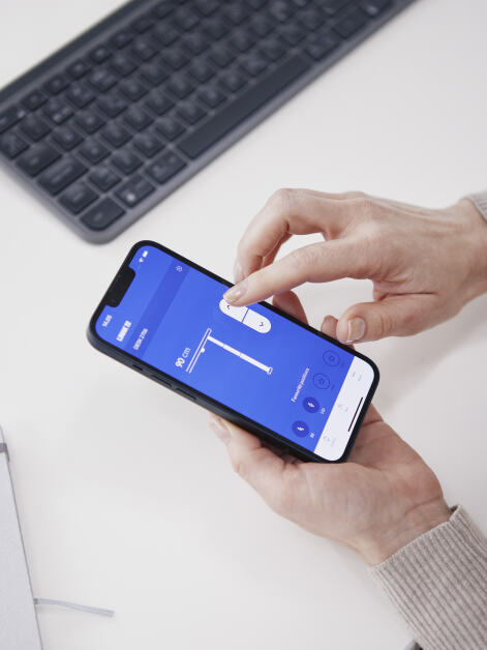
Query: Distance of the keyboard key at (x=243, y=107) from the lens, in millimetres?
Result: 542 millimetres.
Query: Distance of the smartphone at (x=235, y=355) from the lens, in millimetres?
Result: 458 millimetres.
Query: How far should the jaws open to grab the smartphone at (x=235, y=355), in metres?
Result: 0.058 metres.
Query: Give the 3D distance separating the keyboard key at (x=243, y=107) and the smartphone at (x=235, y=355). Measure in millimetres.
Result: 165 millimetres.
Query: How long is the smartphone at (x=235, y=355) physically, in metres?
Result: 0.140 metres.
